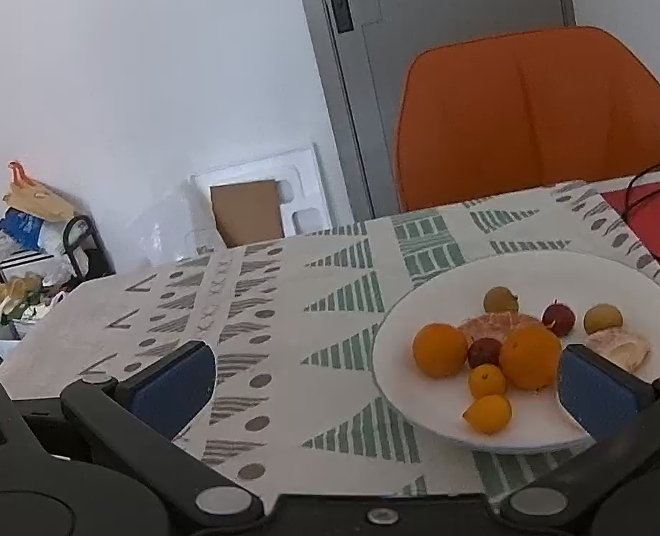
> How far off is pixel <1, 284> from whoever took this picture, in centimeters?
I'd say 186.0 cm.
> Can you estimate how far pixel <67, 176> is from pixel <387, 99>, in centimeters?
Straight line: 125.5 cm.
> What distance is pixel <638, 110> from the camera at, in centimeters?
Its depth is about 72.6 cm.
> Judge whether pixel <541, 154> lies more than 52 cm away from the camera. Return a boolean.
True
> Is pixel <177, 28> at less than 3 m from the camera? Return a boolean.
True
